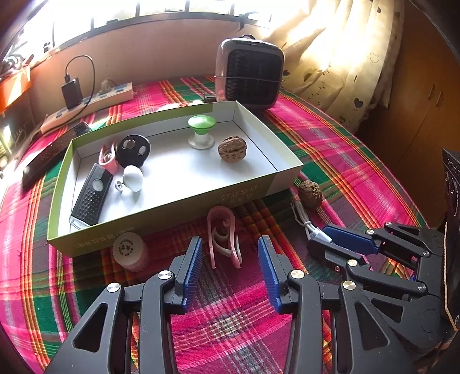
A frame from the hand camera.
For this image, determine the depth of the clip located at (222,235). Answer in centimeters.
about 13.6 centimeters
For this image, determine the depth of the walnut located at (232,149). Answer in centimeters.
about 18.0 centimeters
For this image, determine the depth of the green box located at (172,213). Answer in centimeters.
about 12.3 centimeters
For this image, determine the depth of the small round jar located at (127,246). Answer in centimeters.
about 10.7 centimeters
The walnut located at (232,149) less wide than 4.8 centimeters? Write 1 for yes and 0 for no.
1
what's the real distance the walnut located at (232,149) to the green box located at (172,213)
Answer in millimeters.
about 95 millimeters
